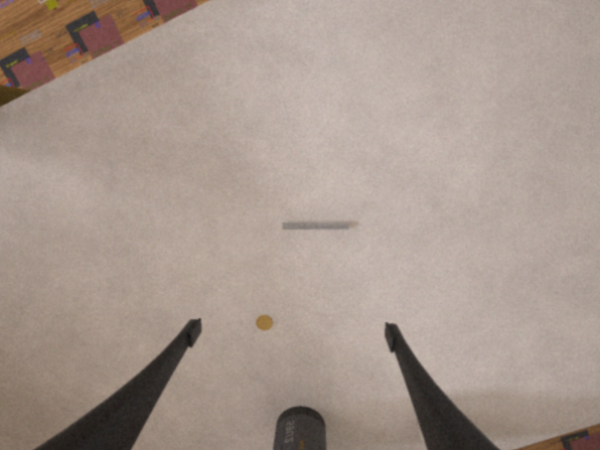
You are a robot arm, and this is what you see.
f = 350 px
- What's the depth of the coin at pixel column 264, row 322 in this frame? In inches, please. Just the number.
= 18
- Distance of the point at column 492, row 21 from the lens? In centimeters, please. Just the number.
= 36
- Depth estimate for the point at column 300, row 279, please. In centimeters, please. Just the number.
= 43
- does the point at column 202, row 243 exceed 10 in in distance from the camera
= Yep.
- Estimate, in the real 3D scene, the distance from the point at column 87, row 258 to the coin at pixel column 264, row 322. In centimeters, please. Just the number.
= 23
